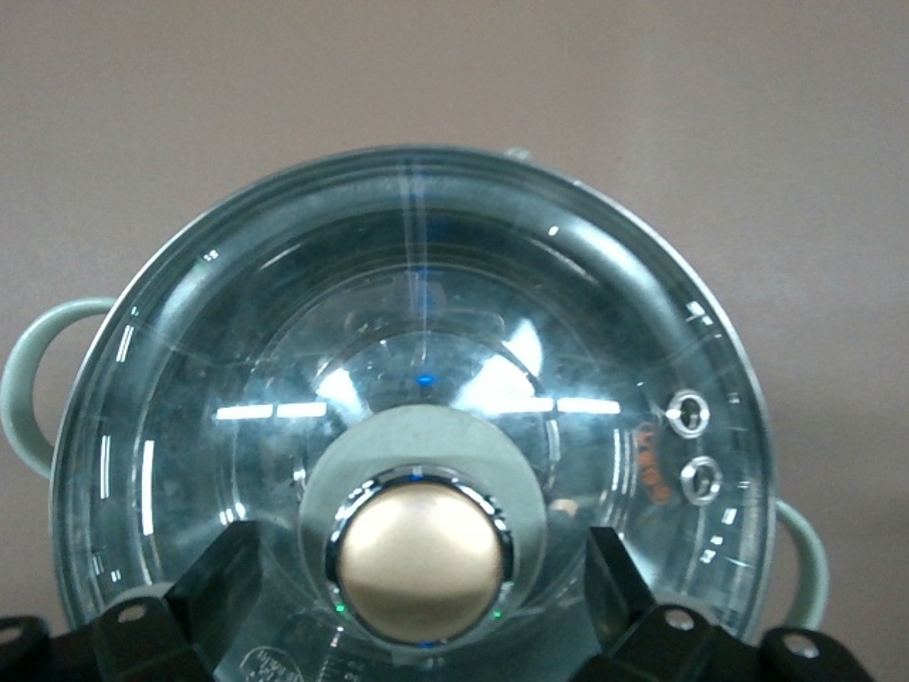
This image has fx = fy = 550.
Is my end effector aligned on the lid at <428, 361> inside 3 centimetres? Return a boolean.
false

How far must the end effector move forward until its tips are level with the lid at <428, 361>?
The lid at <428, 361>: 7 millimetres.

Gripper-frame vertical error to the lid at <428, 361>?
Move the gripper 57 millimetres up.

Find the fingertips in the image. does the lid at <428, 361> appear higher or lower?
In the image, the lid at <428, 361> appears higher than the fingertips.

